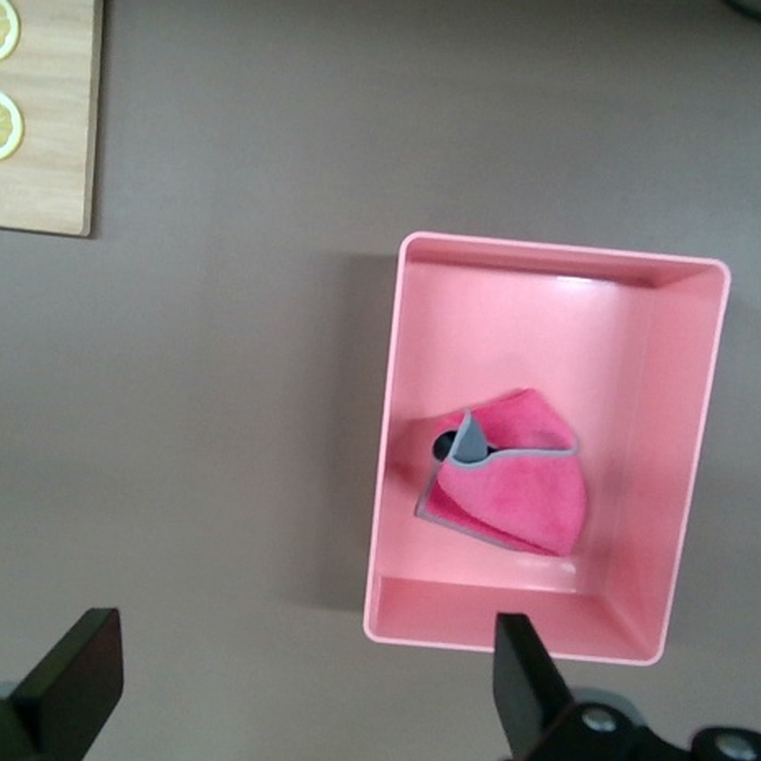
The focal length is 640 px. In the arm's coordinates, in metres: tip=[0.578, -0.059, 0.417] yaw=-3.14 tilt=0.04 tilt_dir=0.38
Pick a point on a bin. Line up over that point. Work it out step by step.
Bin: at (681, 461)
Spot straight below the gripper: (355, 403)
Offset right in the image ≈ 0.259 m
Offset up in the image ≈ -0.037 m
Image right, in the arm's axes = (cos(yaw), sin(yaw)) = (cos(-3.14), sin(-3.14)) = (-1.000, -0.002)
Image up, in the arm's axes = (-sin(yaw), cos(yaw)) = (0.002, -1.000)
Move = offset right × image right + offset up × image up = 0.259 × (-1.000, -0.002) + (-0.037) × (0.002, -1.000) = (-0.259, 0.036) m
New position = tip + move = (0.578, -0.059) + (-0.259, 0.036) = (0.319, -0.023) m
Distance to move = √((-0.259)² + 0.036²) = 0.261 m
Lined up already (within 0.02 m)? 0.261 ≥ 0.02, so no
